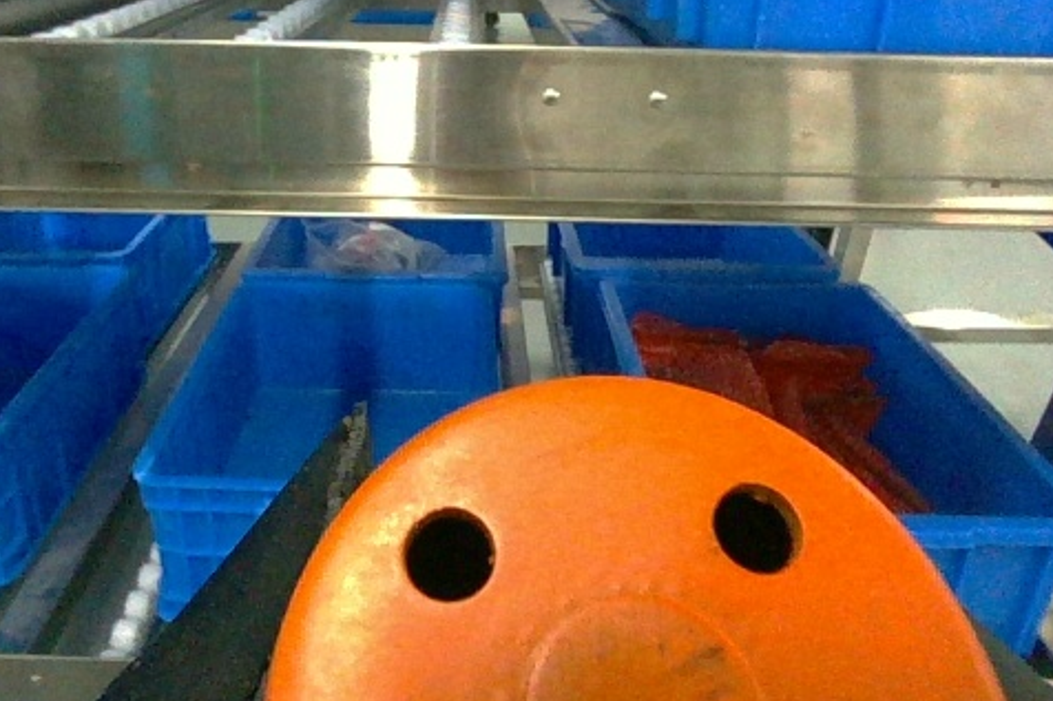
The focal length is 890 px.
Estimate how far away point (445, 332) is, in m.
1.157
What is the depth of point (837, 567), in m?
0.070
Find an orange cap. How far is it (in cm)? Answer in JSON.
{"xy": [640, 582], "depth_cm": 7.0}
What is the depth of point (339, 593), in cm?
7.1
